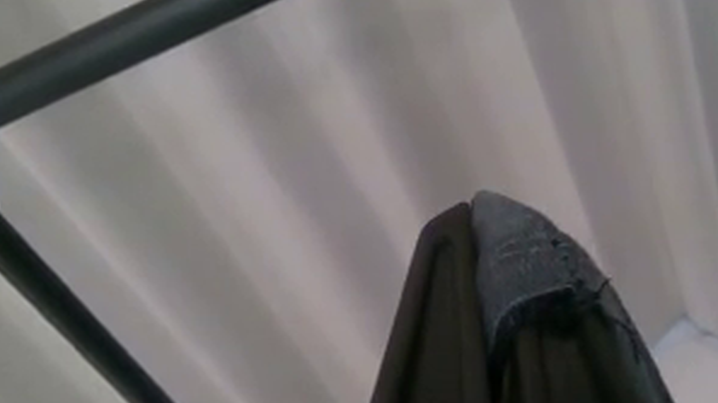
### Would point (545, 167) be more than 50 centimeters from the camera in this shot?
yes

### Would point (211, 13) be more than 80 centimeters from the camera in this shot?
no

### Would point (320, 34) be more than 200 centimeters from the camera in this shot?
no

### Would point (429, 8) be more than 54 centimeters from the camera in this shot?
yes

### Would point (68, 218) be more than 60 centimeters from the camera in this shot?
yes

